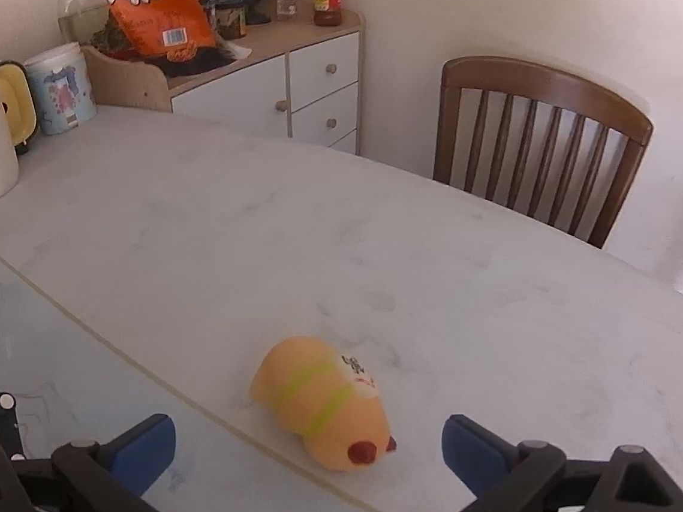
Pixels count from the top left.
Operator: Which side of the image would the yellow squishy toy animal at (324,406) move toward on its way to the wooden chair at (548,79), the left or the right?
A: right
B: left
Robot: A
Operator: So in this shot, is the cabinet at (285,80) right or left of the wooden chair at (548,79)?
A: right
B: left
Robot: B
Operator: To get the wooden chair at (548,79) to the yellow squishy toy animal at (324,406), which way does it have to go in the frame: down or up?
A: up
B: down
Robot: B
